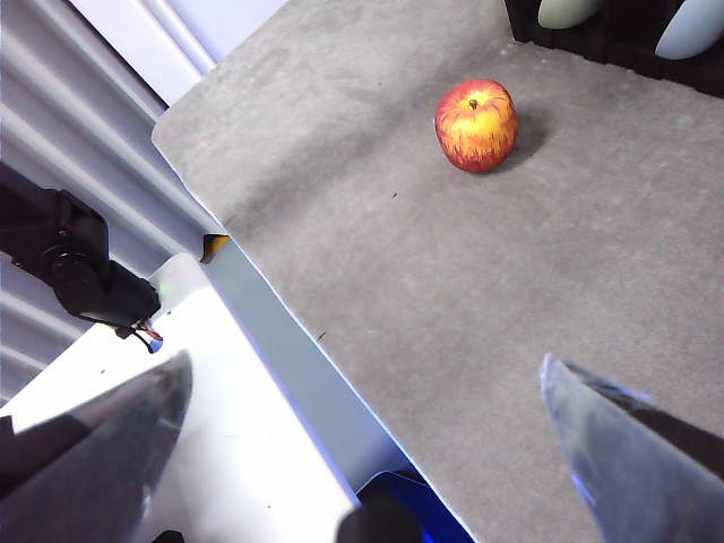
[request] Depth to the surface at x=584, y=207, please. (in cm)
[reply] 40.7
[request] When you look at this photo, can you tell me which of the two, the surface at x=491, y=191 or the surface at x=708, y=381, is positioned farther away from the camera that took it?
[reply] surface at x=491, y=191
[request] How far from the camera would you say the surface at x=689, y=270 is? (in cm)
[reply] 34.8
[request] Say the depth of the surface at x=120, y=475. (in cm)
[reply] 9.9
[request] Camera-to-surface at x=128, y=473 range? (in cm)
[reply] 10.1
